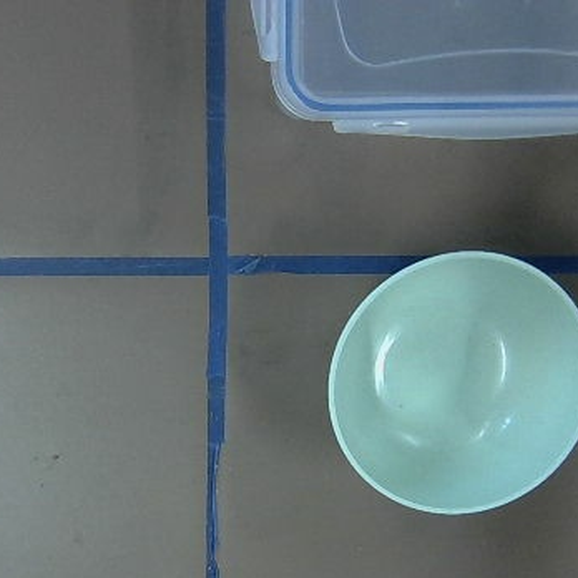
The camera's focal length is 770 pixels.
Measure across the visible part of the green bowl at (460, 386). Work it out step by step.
Actual size ~ 13.4 cm
Opposite edges: (461, 253), (461, 512)
Apparent size = 512 - 253 = 259 px
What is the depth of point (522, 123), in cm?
38.1
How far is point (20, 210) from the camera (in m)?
0.42
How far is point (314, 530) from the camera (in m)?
0.47
